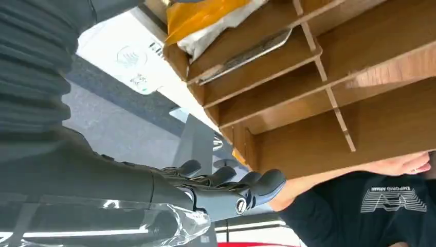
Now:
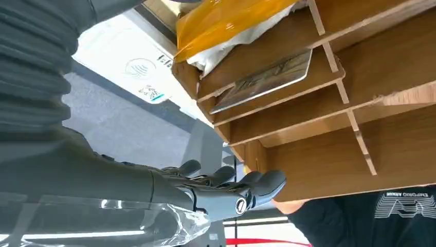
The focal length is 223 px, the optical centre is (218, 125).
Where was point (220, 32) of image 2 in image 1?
[209, 15]
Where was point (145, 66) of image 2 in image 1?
[136, 54]
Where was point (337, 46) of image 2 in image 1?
[315, 31]
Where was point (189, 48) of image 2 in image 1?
[179, 32]
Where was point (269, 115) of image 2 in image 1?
[255, 97]
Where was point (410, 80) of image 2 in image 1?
[379, 56]
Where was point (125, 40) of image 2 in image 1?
[117, 27]
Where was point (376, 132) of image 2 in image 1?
[355, 113]
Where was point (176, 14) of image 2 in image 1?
[167, 3]
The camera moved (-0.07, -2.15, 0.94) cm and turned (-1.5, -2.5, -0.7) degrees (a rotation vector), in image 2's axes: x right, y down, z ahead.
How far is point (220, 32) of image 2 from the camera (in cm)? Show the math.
Match in image 1: (209, 15)
Lens distortion: small
With the camera's turn undone = (209, 15) rotated by (1.5, 2.5, 0.7) degrees = (220, 8)
Shift in y = 8 - 32 = -24 px
Pixels from centre = 8 - 125 = -117 px
Depth = (focal length · move down - pixels from centre · move ahead) / shift = (223 · (-2.15) - (-117) · 0.94) / (-24) = (-479.45 - (-109.98)) / (-24) = -369.47 / (-24) = 15.4 cm
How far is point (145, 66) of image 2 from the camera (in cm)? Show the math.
Match in image 1: (136, 54)
Lens distortion: small
With the camera's turn undone = (136, 54) rotated by (1.5, 2.5, 0.7) degrees = (147, 48)
Shift in y = 48 - 66 = -18 px
Pixels from centre = 48 - 125 = -77 px
Depth = (focal length · move down - pixels from centre · move ahead) / shift = (223 · (-2.15) - (-77) · 0.94) / (-18) = (-479.45 - (-72.38)) / (-18) = -407.07 / (-18) = 22.6 cm
